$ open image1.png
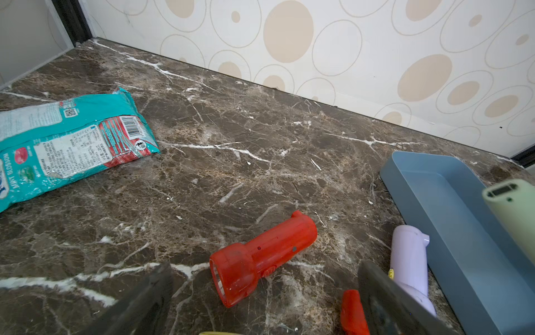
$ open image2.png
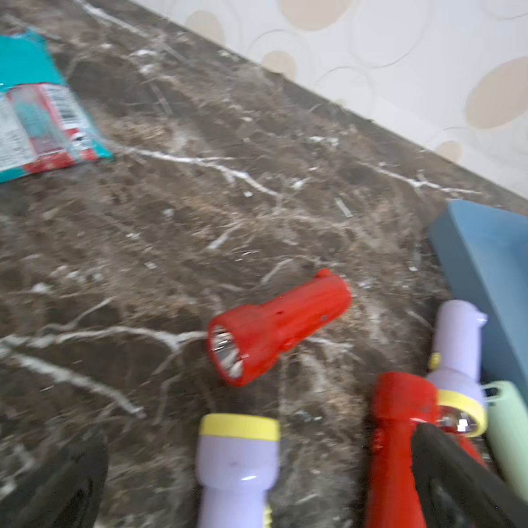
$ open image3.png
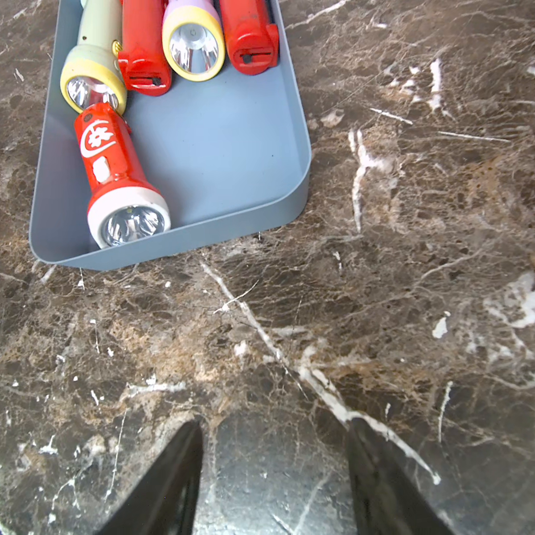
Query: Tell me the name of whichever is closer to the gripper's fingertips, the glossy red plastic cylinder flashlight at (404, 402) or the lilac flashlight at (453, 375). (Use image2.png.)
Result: glossy red plastic cylinder flashlight
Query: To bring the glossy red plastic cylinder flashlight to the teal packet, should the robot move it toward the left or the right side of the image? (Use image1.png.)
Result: left
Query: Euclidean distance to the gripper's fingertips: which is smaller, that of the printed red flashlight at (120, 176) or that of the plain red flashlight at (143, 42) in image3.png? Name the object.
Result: printed red flashlight
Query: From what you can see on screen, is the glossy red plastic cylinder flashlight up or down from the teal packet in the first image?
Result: down
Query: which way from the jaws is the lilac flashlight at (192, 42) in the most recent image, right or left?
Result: left
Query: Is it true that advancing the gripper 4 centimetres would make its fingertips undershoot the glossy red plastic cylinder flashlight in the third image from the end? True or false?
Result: True
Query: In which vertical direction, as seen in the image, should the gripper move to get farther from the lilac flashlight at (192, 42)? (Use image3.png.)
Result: down
